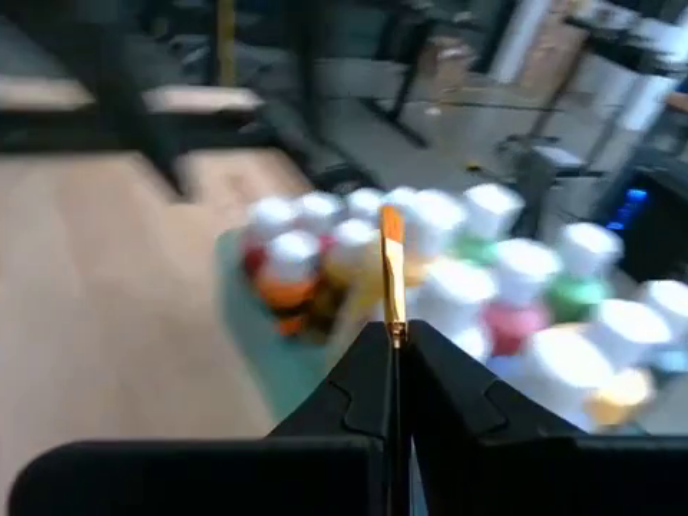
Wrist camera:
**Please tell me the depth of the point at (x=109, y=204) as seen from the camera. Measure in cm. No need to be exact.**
approximately 43 cm

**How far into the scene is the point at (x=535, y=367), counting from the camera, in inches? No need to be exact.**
approximately 6 in

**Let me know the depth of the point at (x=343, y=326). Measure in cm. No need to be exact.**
approximately 27 cm

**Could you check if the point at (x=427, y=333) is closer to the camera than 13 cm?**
yes

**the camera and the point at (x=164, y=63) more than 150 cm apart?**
yes

